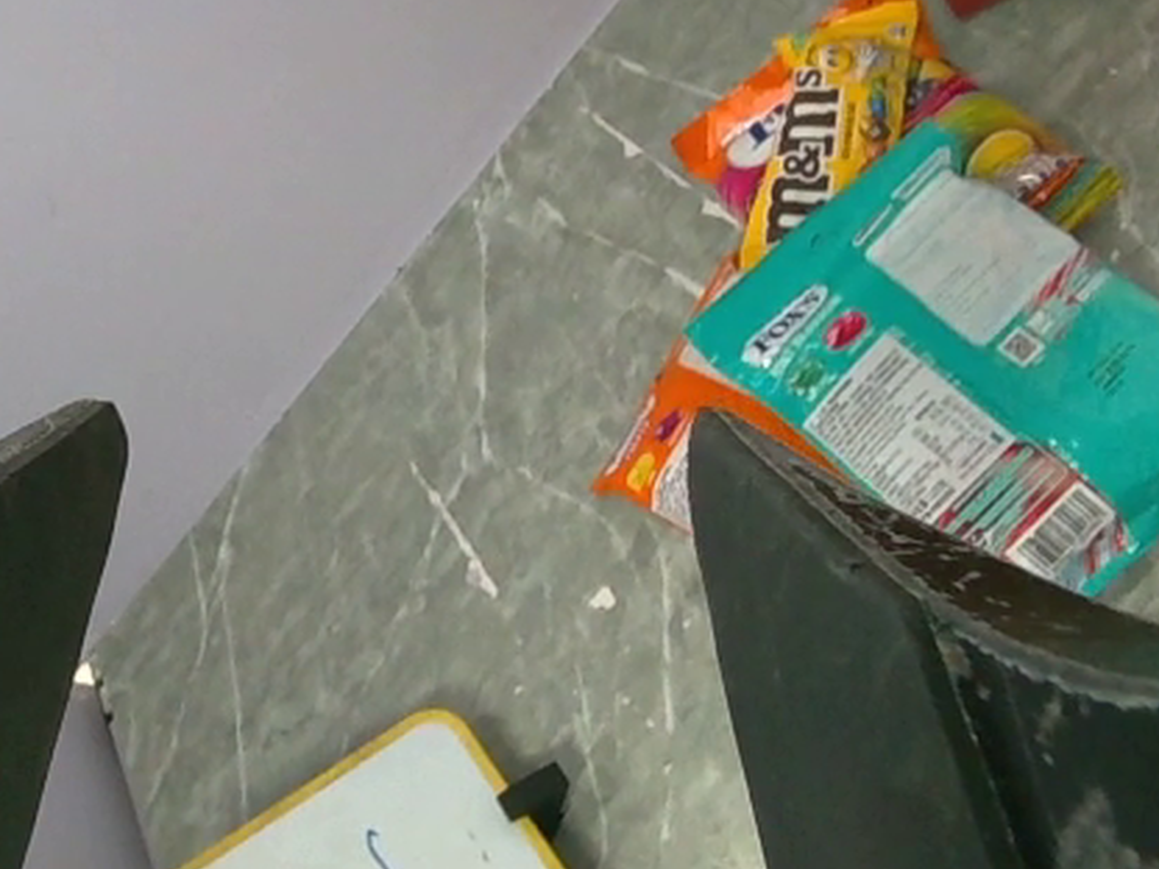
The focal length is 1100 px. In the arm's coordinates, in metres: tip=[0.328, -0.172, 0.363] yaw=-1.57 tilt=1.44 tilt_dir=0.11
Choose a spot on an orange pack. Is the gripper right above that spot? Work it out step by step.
Orange pack: at (650, 469)
Where the gripper would land: (1063, 747)
Offset right in the picture ≈ -0.133 m
Offset up in the picture ≈ 0.125 m
Picture right, in the arm's axes = (cos(yaw), sin(yaw)) = (cos(-1.57), sin(-1.57)) = (0.001, -1.000)
Picture up, in the arm's axes = (-sin(yaw), cos(yaw)) = (1.000, 0.001)
Move = offset right · picture right + offset up · picture up = -0.133 · (0.001, -1.000) + 0.125 · (1.000, 0.001) = (0.125, 0.133) m
Goal = tip + move = (0.328, -0.172) + (0.125, 0.133) = (0.453, -0.039) m
Length of the move = √(0.125² + 0.133²) = 0.183 m
Lined up (within 0.02 m)? 0.183 ≥ 0.02, so no
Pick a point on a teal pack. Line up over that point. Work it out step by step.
Teal pack: at (990, 380)
Where the gripper would land: (1063, 747)
Offset right in the picture ≈ 0.016 m, ignoring height (the point only appears left of the landing spot because of the viewpoint)
Offset up in the picture ≈ 0.122 m
Picture right, in the arm's axes = (cos(yaw), sin(yaw)) = (cos(-1.57), sin(-1.57)) = (0.001, -1.000)
Picture up, in the arm's axes = (-sin(yaw), cos(yaw)) = (1.000, 0.001)
Move = offset right · picture right + offset up · picture up = 0.016 · (0.001, -1.000) + 0.122 · (1.000, 0.001) = (0.122, -0.016) m
Goal = tip + move = (0.328, -0.172) + (0.122, -0.016) = (0.450, -0.188) m
Length of the move = √(0.122² + (-0.016)²) = 0.123 m
Lined up to begin with (within 0.02 m)? 0.123 ≥ 0.02, so no
